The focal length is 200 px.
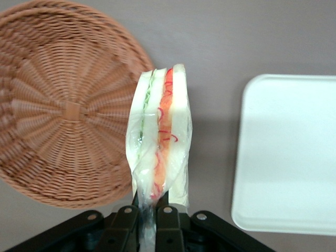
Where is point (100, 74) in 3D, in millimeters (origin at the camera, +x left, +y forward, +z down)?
(105, 309, -82)

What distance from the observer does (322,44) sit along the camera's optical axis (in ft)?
0.99

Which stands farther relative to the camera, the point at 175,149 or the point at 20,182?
the point at 20,182

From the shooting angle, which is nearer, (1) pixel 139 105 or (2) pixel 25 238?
(1) pixel 139 105

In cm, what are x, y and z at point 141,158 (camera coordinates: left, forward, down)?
(1.9, 14.3, 2.1)

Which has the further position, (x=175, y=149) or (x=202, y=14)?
(x=202, y=14)

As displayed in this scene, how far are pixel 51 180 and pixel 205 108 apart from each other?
0.919 feet

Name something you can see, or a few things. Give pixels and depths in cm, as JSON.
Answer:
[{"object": "tray", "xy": [288, 152], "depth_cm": 33.5}, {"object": "sandwich", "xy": [160, 141], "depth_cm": 14.9}, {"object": "basket", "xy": [63, 105], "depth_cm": 32.2}]

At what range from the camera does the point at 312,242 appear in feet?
1.21

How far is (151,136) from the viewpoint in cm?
15.2

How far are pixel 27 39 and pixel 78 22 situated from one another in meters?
0.09

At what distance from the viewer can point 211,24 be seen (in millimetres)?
302

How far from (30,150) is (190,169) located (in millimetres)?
274

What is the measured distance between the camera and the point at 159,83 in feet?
0.62

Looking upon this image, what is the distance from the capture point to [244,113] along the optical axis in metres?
0.32

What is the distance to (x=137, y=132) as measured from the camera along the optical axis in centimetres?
15.8

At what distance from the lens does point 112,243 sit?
85 millimetres

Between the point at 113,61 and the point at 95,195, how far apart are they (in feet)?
0.68
